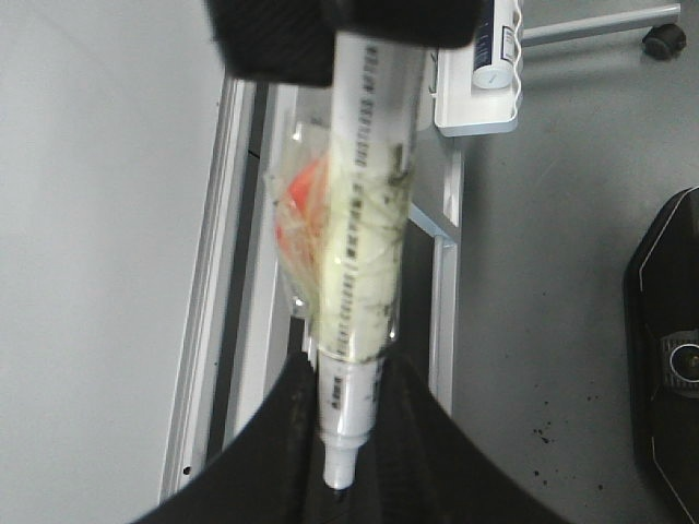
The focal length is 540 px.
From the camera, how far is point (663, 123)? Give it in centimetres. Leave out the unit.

91.7

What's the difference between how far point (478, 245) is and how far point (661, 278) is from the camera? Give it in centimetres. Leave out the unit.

20.8

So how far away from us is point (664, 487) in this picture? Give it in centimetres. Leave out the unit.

76.5

